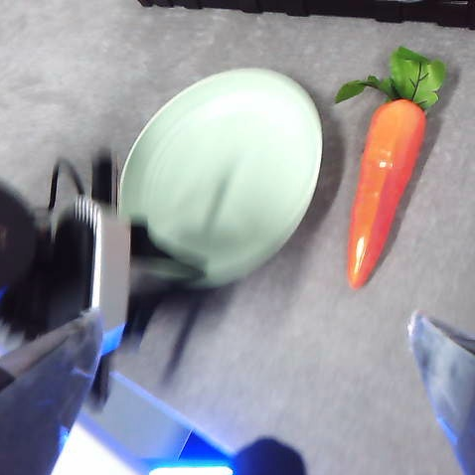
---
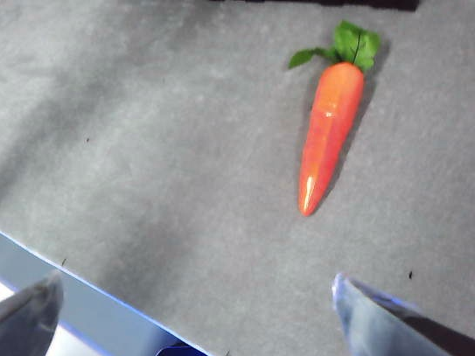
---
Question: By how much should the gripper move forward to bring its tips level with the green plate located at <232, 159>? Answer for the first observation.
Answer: 29.8 centimeters.

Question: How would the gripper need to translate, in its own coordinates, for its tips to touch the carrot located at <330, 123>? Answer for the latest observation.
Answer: Right 11.4 centimeters, up 1.6 centimeters and forward 23.7 centimeters.

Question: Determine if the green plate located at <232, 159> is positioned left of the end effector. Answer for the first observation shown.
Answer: Yes.

